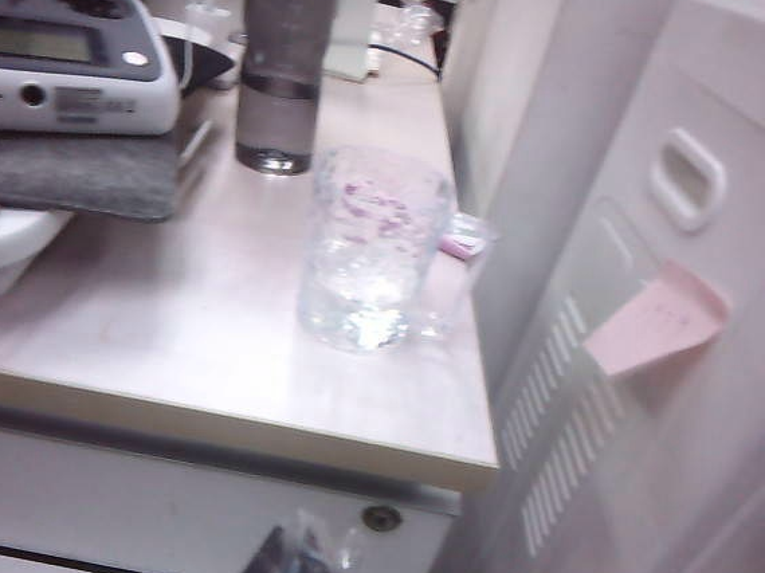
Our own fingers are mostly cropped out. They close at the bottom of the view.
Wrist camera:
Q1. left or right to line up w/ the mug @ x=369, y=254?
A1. right

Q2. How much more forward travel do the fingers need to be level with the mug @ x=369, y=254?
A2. roughly 22.5 cm

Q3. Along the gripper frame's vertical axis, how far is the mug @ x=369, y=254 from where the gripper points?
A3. 5.3 cm down

